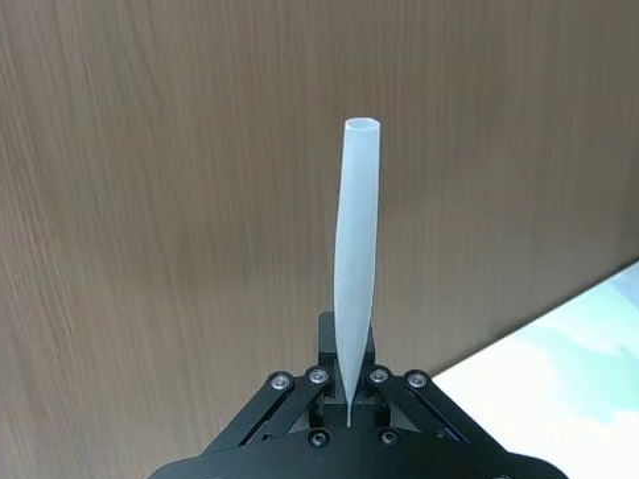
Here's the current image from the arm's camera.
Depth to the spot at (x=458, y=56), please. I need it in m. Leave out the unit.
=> 0.403
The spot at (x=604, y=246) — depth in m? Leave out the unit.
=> 0.649
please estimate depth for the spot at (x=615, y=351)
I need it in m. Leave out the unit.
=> 0.555
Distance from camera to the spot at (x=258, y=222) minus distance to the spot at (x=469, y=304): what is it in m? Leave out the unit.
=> -0.169
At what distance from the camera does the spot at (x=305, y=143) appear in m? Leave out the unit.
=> 0.349
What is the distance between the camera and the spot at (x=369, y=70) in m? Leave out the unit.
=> 0.359
